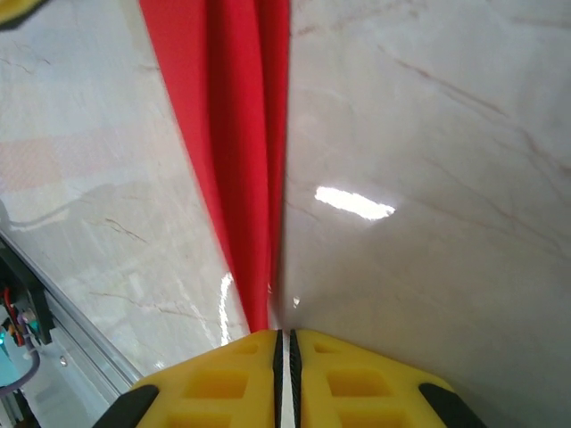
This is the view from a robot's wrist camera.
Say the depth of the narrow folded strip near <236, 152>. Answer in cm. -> 8.2 centimetres.
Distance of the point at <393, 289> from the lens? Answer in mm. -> 69 millimetres.
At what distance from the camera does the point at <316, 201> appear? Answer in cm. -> 7.4 centimetres.
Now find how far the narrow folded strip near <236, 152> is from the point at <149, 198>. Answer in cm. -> 5.3 centimetres.
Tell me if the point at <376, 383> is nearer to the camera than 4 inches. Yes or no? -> Yes.
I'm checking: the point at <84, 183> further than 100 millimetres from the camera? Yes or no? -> Yes.
